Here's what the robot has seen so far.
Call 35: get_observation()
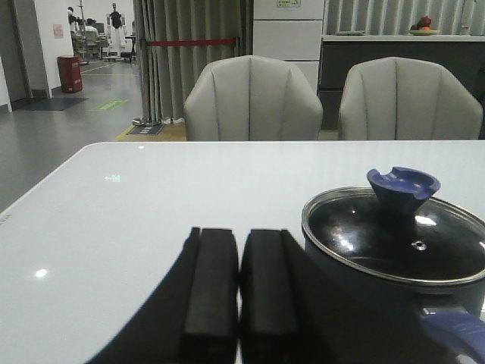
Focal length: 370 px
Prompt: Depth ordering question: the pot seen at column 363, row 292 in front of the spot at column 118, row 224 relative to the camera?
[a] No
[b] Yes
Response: b

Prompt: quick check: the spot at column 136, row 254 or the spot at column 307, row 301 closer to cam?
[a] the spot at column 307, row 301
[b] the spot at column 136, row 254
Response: a

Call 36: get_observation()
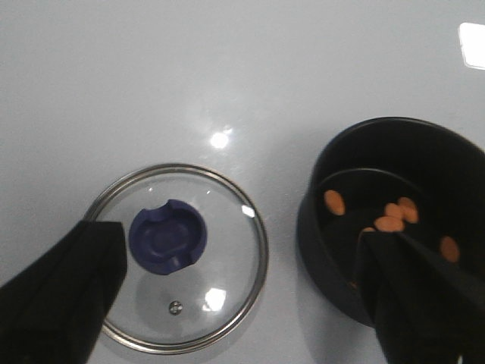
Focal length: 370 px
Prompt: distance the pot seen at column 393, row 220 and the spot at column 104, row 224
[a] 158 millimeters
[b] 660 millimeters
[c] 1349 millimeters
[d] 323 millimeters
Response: d

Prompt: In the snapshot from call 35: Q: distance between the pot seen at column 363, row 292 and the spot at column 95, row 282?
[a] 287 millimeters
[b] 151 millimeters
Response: a

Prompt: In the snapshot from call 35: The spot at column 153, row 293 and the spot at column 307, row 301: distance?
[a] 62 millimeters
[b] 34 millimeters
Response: b

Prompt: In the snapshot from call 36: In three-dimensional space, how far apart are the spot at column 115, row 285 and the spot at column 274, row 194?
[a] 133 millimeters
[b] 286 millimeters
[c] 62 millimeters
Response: b

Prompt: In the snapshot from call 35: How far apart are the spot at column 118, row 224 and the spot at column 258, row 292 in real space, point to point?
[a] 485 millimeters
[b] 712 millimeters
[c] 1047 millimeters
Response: a

